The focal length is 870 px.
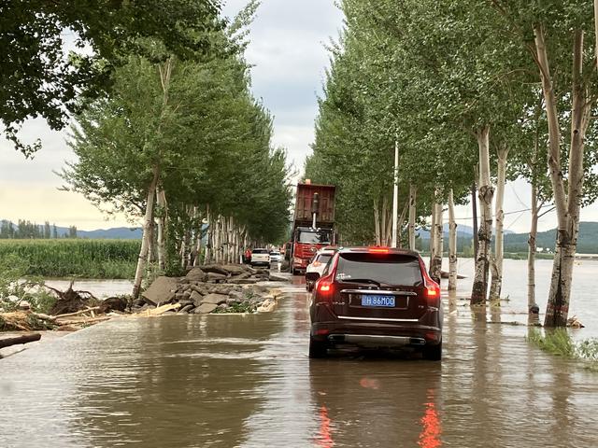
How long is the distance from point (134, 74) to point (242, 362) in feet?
68.7

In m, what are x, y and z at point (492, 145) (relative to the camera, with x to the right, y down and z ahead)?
(7.37, -3.00, 33.16)

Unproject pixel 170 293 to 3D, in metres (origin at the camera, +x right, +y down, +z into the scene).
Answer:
(-4.38, 2.38, 29.77)

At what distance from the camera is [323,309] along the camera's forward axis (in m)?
12.2

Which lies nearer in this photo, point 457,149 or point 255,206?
point 457,149

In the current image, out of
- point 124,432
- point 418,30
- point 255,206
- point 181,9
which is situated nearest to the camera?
point 124,432

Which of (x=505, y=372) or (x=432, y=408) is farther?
(x=505, y=372)

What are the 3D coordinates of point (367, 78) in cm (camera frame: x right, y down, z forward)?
(313, -662, 3972)

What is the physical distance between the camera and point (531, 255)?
2888cm

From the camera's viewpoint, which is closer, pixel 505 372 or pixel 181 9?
pixel 505 372

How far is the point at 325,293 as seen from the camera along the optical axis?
12258 millimetres

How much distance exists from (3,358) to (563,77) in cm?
1532

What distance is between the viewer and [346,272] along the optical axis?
12.3 meters

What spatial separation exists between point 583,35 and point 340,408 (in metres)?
14.1

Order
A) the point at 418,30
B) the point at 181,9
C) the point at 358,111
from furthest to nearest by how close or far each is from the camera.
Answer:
the point at 358,111, the point at 418,30, the point at 181,9

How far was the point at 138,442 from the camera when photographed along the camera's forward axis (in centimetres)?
687

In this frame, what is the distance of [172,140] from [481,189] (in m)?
10.6

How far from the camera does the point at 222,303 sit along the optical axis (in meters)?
25.8

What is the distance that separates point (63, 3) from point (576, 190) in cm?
1106

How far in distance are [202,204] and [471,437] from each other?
4615 centimetres

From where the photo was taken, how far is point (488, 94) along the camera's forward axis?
68.1 ft

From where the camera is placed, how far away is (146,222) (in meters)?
32.3

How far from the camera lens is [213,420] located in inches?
307
